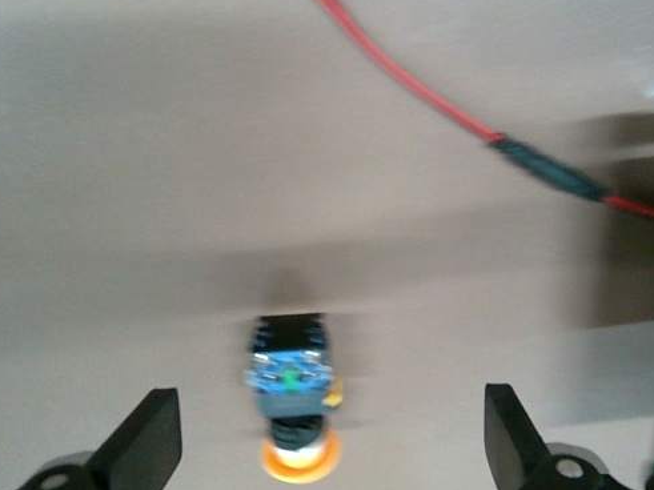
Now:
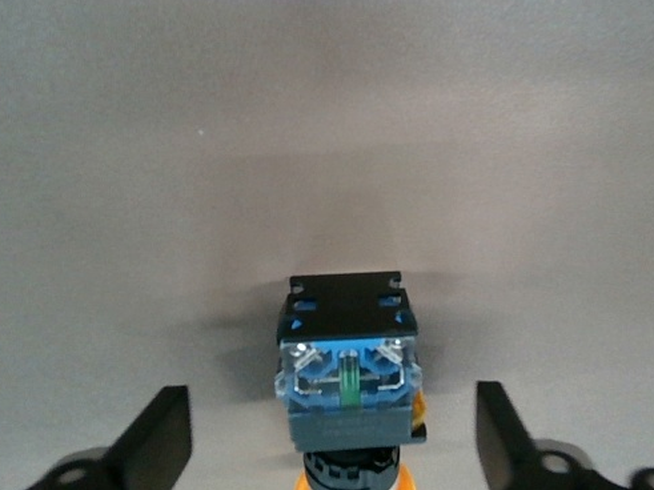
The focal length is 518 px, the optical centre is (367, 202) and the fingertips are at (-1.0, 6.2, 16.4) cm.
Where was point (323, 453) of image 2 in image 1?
[277, 419]
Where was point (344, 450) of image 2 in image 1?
[289, 417]
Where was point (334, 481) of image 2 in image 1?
[285, 436]
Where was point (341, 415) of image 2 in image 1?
[287, 395]
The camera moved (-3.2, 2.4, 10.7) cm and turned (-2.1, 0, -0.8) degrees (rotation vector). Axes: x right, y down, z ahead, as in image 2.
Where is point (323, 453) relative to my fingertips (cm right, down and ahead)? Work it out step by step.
Match in image 1: (277, 419)
Lens distortion: small
Corrected for the turn = (277, 419) rotated by (2.1, 0, 0.8) degrees = (275, 396)
Parallax in y = 396 - 453 = -57 px
Pixels from centre = 396 - 202 = 194 px
Depth = (focal length * move down - pixels from centre * move ahead) / parallax = (518 * 2.4 - 194 * 10.7) / (-57) = (1243.2 - 2075.8) / (-57) = -832.6 / (-57) = 14.6 cm
Right of the camera = (x - centre x) * depth / focal length = (323 - 367) * 14.6 / 518 = -1.2 cm
Down from the camera = (y - centre y) * depth / focal length = (453 - 202) * 14.6 / 518 = 7.1 cm
From the fingertips = (right, down, depth) - fingertips = (-1.2, 7.1, 14.6) - (-1.0, 6.2, 16.4) = (-0.2, 0.9, -1.8) cm
Would closing now pinch that exact spot? yes
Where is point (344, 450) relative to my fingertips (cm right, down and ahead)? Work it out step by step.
Match in image 1: (289, 417)
Lens distortion: small
Corrected for the turn = (289, 417) rotated by (2.1, 0, 0.8) degrees = (287, 394)
Parallax in x = 287 - 344 = -57 px
Pixels from centre = 287 - 367 = -80 px
Depth = (focal length * move right - pixels from centre * move ahead) / parallax = (518 * (-3.2) - (-80) * 10.7) / (-57) = (-1657.6 - (-856)) / (-57) = -801.6 / (-57) = 14.1 cm
Right of the camera = (x - centre x) * depth / focal length = (344 - 367) * 14.1 / 518 = -0.6 cm
Down from the camera = (y - centre y) * depth / focal length = (450 - 202) * 14.1 / 518 = 6.8 cm
From the fingertips = (right, down, depth) - fingertips = (-0.6, 6.8, 14.1) - (-1.0, 6.2, 16.4) = (0.4, 0.6, -2.3) cm
Would closing now pinch that exact spot? yes
